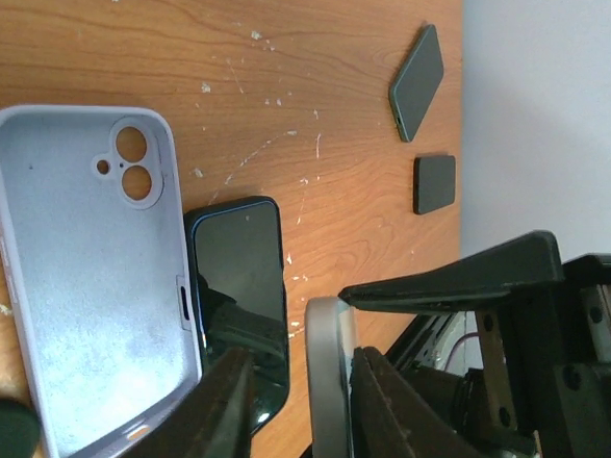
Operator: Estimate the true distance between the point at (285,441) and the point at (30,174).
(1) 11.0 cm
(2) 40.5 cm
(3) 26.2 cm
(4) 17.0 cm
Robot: (3)
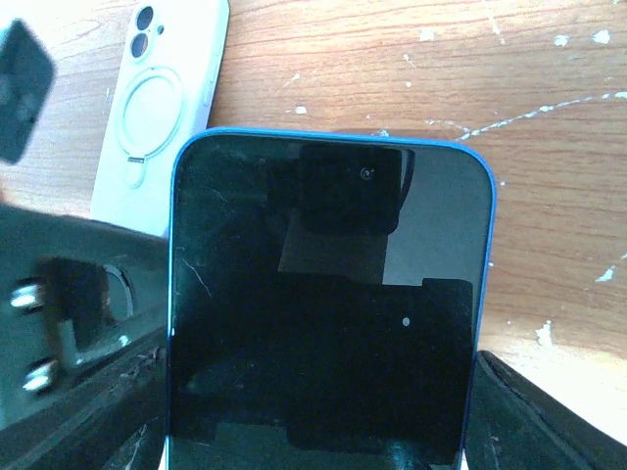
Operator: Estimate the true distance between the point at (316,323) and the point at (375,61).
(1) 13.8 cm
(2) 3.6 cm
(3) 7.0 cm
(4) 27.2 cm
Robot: (1)
